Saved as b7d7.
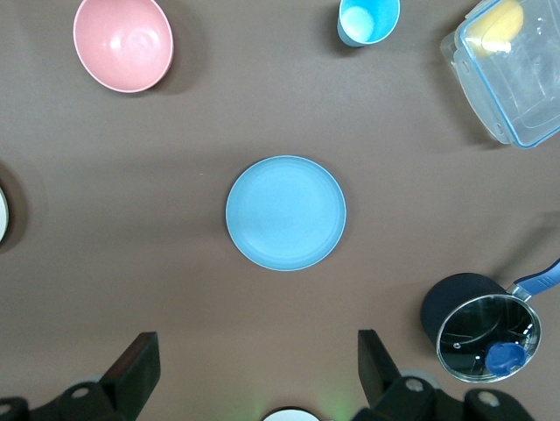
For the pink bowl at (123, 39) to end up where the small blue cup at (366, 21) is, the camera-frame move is 361mm right, 23mm up and 4mm back.
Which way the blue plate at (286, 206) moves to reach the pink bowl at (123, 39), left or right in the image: left.
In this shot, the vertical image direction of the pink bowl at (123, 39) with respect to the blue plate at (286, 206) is up.
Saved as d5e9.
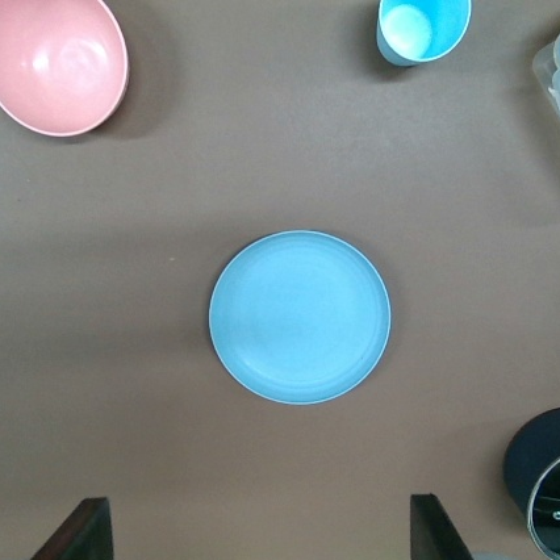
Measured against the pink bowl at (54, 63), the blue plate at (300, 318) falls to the right in the image.
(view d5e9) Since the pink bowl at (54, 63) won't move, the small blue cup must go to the left in the image to meet it.
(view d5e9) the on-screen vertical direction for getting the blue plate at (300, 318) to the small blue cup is up
